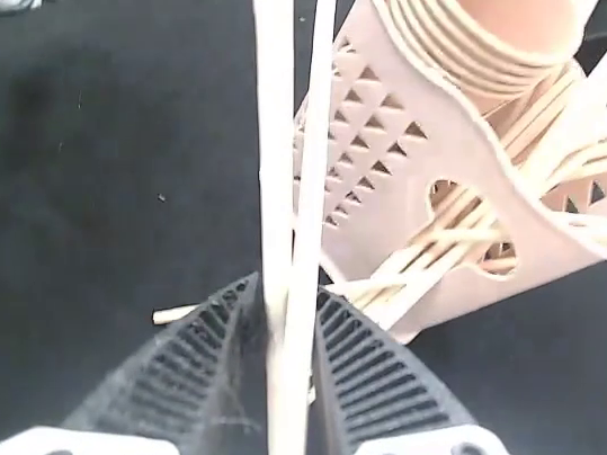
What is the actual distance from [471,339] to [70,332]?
0.753 feet

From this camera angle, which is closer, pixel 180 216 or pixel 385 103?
pixel 385 103

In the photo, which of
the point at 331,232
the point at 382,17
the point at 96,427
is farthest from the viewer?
the point at 331,232

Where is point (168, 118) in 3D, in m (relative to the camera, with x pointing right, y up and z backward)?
(-0.082, 0.066, -0.308)

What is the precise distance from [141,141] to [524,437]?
0.285 m

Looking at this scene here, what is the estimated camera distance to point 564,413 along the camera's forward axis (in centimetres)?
32.3

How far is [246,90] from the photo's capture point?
1.092 feet

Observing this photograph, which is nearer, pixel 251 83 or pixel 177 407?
pixel 177 407

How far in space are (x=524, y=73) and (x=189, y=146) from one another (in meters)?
0.193

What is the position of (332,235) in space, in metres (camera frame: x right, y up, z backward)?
(0.016, -0.005, -0.287)

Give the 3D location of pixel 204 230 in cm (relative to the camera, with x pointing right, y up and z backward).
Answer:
(-5.6, -0.2, -29.0)

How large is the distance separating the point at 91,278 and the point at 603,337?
0.329m

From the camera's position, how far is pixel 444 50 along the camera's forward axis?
0.178 m

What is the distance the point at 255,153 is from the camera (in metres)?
0.317

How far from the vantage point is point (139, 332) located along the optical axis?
0.263m

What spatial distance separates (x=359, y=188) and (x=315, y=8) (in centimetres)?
19.8

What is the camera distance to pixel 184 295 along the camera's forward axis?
275mm

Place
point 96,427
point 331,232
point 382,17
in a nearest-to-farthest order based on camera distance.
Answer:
1. point 96,427
2. point 382,17
3. point 331,232

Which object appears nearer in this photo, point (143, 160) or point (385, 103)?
point (385, 103)

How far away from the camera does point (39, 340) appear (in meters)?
0.249

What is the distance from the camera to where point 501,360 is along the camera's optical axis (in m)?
0.323

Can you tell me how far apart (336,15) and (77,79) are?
7.52 inches

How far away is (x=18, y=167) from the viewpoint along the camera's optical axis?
272 mm
